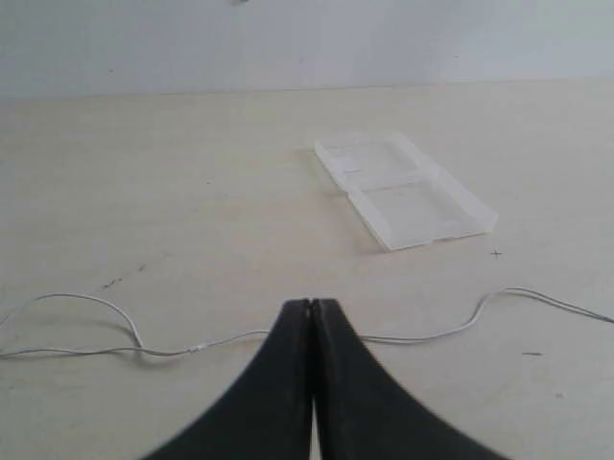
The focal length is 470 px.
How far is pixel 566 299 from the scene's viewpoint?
1.249 feet

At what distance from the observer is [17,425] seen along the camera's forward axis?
0.27 metres

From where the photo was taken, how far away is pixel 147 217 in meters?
0.42

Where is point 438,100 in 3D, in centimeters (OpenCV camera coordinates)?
(19.7, -16.1, 70.1)

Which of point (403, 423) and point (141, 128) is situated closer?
point (403, 423)

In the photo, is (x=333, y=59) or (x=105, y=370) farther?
(x=333, y=59)

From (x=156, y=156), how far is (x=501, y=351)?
37.8 centimetres

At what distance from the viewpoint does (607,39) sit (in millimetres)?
804

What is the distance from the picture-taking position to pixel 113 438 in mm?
265

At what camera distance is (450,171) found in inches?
21.01

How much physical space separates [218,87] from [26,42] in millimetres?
229

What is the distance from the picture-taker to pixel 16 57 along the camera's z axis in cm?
56.3

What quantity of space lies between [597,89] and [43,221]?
0.83 m

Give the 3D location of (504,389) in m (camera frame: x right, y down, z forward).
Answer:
(0.129, 0.117, 0.309)

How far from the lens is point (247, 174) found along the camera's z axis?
1.621 feet

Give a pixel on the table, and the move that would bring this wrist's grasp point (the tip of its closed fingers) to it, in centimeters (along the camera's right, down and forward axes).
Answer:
[193,192], offset (-11.1, -4.8, 34.1)

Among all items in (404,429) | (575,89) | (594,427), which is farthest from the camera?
(575,89)

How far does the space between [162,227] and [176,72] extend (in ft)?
0.96
